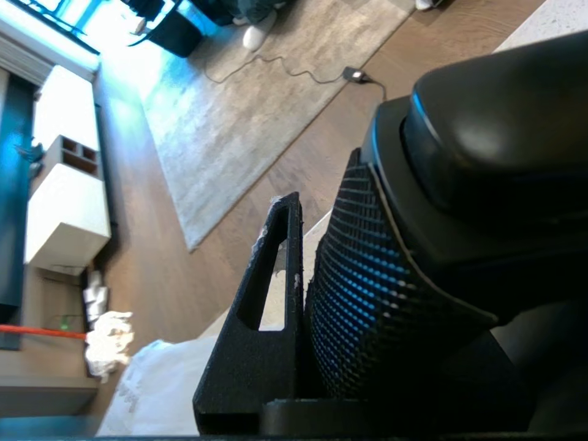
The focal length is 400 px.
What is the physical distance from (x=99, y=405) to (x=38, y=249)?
3.204ft

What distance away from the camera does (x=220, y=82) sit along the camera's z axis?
2.441 meters

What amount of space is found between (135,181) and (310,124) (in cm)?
150.9

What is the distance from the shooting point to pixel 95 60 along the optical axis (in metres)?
3.991

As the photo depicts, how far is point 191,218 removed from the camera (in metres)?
2.180

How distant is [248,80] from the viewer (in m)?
2.259

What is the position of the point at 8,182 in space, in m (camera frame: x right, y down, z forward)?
(-2.029, -0.267, 2.831)

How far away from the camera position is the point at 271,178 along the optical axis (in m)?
1.876

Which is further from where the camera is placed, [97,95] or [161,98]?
[97,95]

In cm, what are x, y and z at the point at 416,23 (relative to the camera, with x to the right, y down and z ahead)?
(50.1, -80.5, 161.2)

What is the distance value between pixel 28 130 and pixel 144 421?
360.8 cm

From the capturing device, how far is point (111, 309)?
7.868 ft

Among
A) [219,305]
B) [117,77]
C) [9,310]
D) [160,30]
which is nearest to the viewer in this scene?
[219,305]

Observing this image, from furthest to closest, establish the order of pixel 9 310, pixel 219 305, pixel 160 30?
pixel 160 30, pixel 9 310, pixel 219 305

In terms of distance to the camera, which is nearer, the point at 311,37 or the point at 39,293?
the point at 311,37

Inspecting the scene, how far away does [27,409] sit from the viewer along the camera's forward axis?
6.674 ft

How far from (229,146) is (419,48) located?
1.083 m

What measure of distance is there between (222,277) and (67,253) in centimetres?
121.6

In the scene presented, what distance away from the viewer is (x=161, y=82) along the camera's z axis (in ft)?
9.811

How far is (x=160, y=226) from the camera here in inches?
92.82

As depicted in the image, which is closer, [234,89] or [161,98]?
[234,89]

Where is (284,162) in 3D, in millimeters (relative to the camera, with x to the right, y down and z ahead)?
(-45, -269, 1848)

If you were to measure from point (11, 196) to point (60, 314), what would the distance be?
98.8 centimetres
